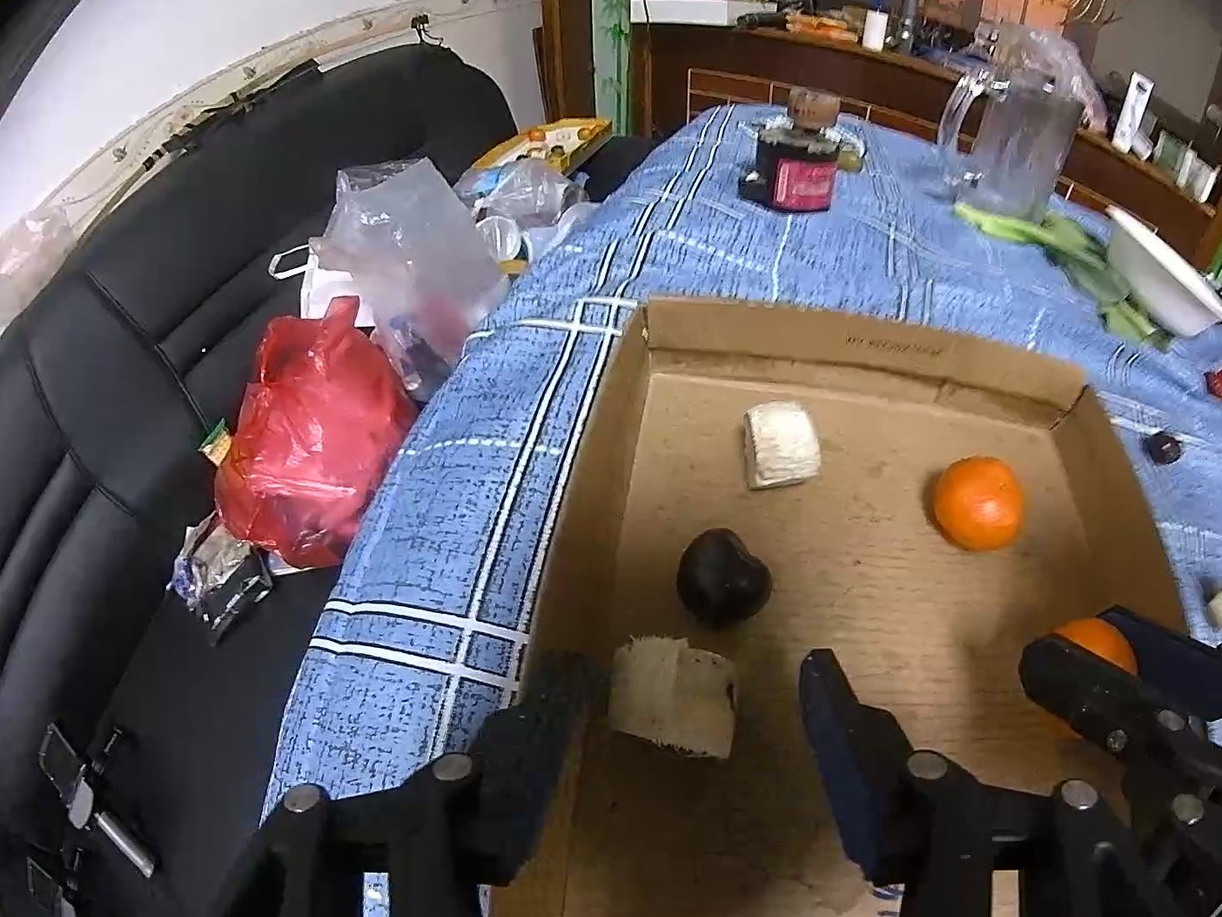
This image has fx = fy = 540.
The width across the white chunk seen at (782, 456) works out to 1 inch.
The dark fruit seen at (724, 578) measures 1 inch across.
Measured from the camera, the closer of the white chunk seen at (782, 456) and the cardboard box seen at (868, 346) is the white chunk.
